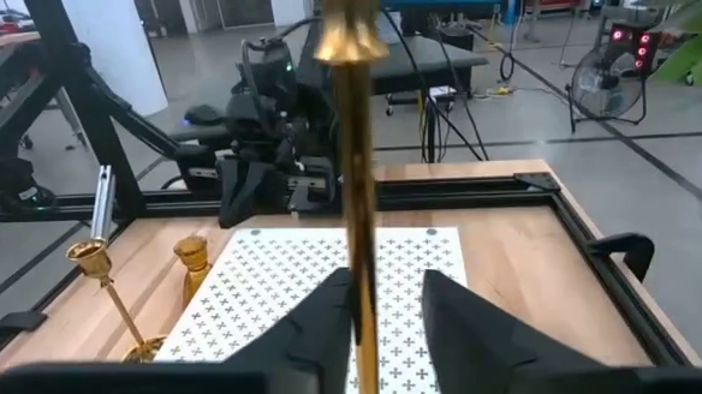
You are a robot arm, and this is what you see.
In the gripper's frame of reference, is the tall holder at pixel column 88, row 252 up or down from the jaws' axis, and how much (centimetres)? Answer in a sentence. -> Move 9.8 cm down.
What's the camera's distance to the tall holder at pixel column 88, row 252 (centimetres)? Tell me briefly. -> Approximately 35.4 cm.
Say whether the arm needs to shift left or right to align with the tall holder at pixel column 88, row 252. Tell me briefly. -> Left, no doubt.
